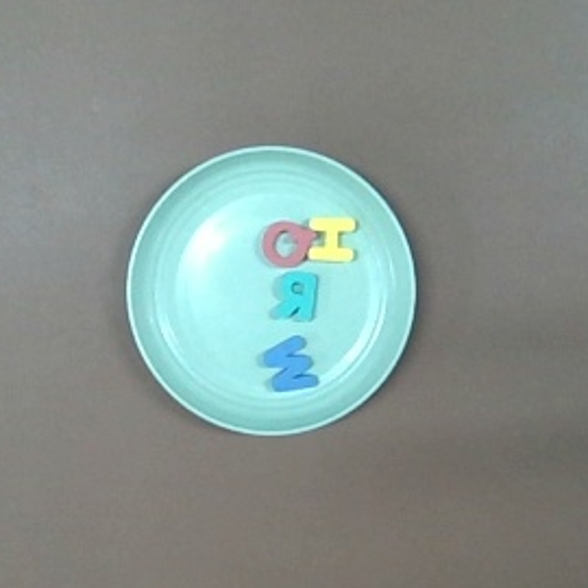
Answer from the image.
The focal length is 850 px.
What's the z-distance of the mint plate from the camera in cm? No need to be exact. Format: JSON
Answer:
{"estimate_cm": 61}
What's the actual width across the mint plate in cm? No need to be exact. Format: JSON
Answer:
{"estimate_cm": 20}
